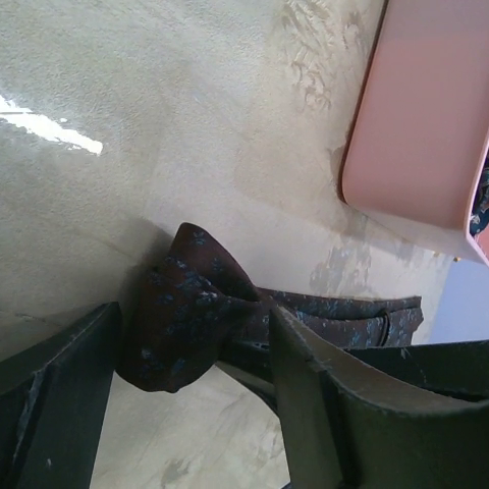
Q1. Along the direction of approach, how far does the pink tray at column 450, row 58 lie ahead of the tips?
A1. 15.9 centimeters.

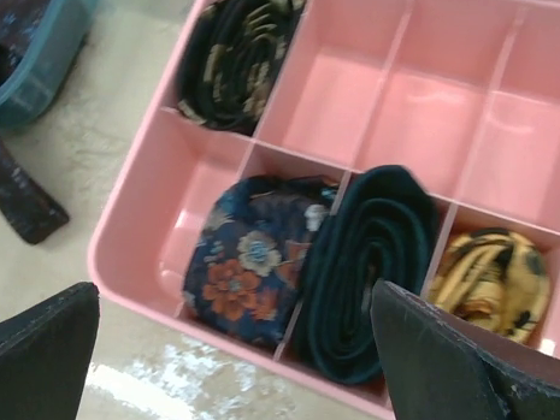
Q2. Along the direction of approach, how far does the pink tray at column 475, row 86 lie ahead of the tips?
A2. 20.1 centimeters.

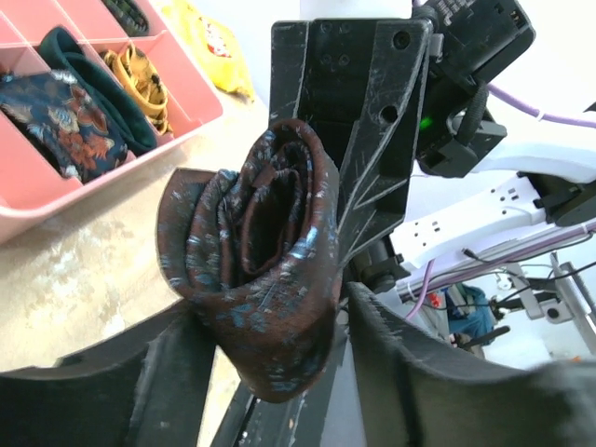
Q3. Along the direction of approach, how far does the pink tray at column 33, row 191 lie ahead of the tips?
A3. 11.3 centimeters.

